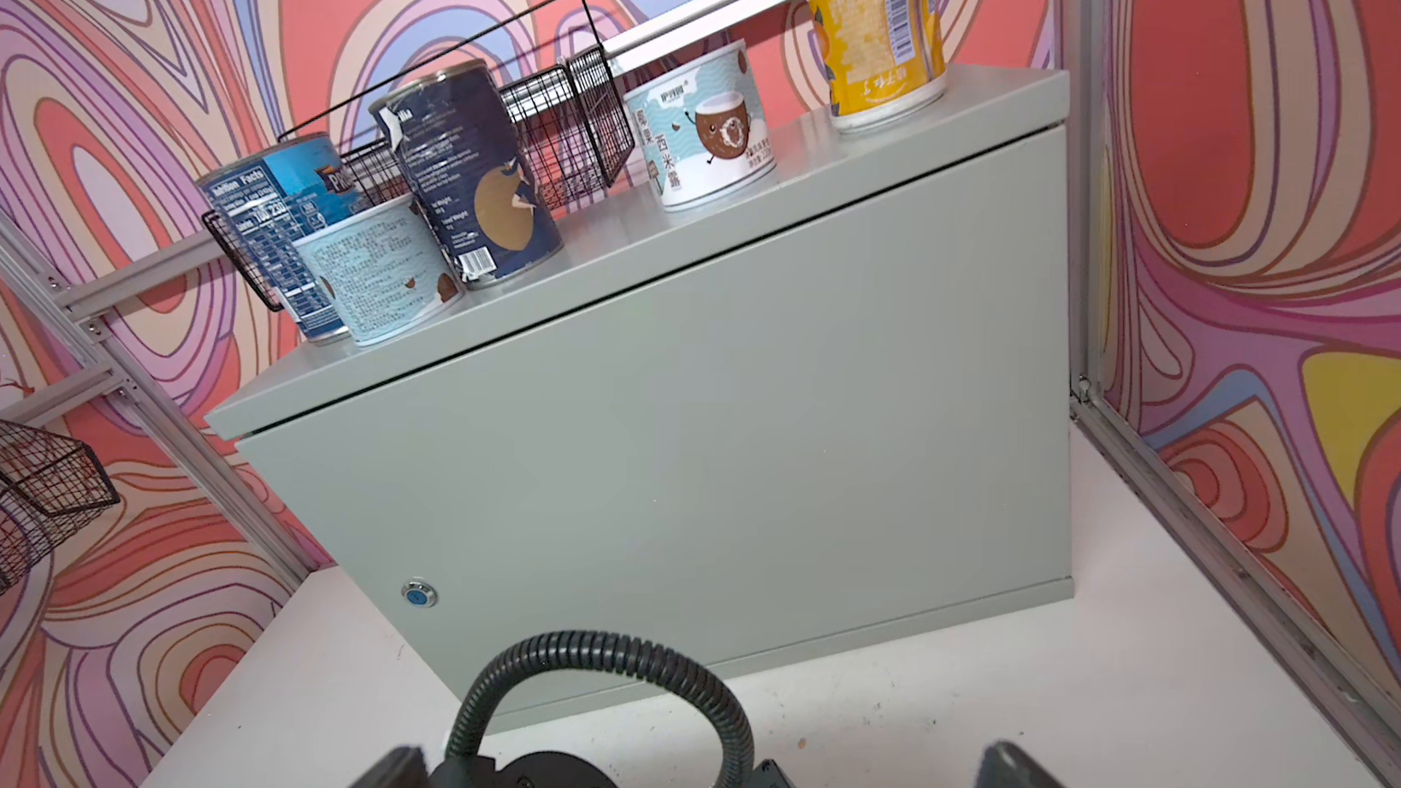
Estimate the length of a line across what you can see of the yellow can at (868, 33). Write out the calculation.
Actual span ≈ 6.2 cm
Edges: (820, 43), (939, 19)
Span in pixels = sqrt((939 - 820)^2 + (43 - 19)^2) = 121 px
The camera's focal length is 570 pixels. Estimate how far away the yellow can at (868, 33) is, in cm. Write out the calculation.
Distance = focal length * actual span / span in pixels = 570 * 6.2 / 121 = 29.2 cm
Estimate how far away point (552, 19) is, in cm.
57.9
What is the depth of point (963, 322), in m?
0.338
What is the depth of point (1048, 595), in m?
0.451
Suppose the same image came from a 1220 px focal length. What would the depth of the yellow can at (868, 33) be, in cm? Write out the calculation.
Distance = focal length * actual span / span in pixels = 1220 * 6.2 / 121 = 62.5 cm
